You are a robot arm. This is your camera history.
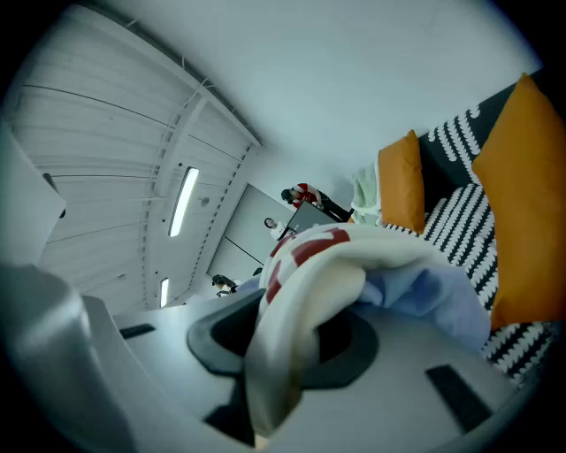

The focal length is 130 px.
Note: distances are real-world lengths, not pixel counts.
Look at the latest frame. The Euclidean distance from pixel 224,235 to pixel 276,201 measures 4.2 feet.
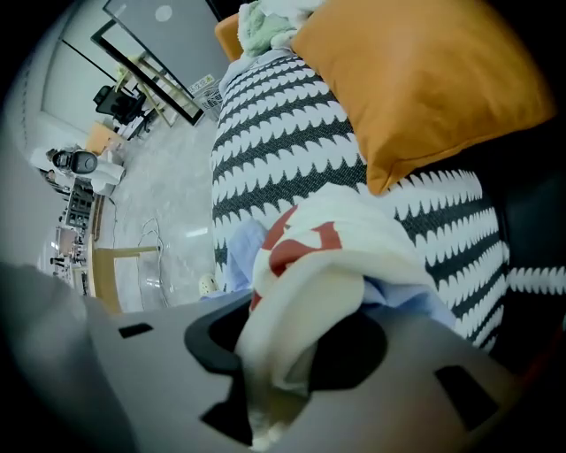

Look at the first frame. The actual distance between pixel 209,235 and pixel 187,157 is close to 5.2 feet.
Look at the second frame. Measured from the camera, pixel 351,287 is 0.2 feet away.
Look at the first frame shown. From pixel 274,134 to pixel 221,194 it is 4.7 feet.
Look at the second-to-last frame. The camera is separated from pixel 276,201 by 7.7 feet.
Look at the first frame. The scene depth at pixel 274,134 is 5.1 feet.
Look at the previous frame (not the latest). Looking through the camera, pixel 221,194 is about 7.6 feet away.
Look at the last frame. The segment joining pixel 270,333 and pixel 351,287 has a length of 0.2 feet.
